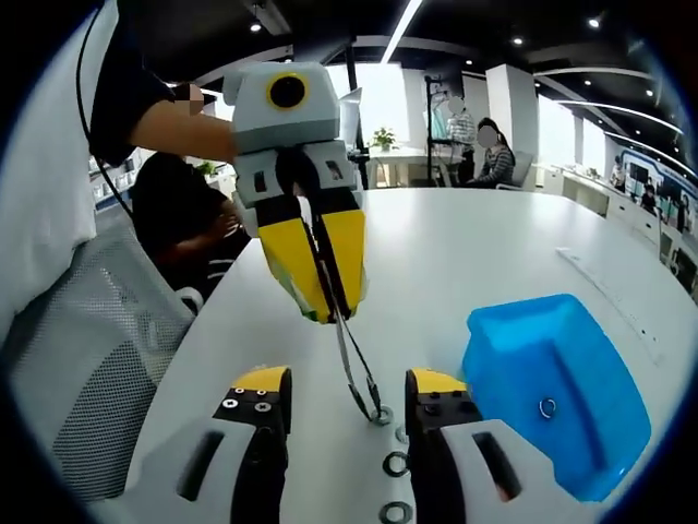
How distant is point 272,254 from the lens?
0.383 feet

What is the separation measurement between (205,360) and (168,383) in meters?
0.05

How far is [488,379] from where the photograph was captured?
0.11m

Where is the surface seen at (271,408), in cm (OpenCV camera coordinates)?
(-3.0, 5.3, 7.1)

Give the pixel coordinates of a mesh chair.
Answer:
(98, 361)

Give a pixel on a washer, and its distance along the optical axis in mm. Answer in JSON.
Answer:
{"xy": [382, 416], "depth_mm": 134}

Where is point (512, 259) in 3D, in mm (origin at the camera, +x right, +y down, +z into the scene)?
(242, -12, 284)

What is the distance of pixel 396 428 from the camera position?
12.4 cm

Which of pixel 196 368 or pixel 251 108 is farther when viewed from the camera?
pixel 196 368

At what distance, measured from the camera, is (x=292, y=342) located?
0.660ft

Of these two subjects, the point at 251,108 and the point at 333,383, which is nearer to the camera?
the point at 251,108

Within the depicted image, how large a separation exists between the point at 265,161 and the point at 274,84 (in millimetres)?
53

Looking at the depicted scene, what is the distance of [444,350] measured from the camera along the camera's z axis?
17.6 centimetres

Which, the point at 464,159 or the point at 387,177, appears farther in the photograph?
the point at 387,177

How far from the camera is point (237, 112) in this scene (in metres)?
0.11

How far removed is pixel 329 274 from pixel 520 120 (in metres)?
4.44

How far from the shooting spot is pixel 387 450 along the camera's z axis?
0.365ft

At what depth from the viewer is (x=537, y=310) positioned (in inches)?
5.48

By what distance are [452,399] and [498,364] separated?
0.05 m
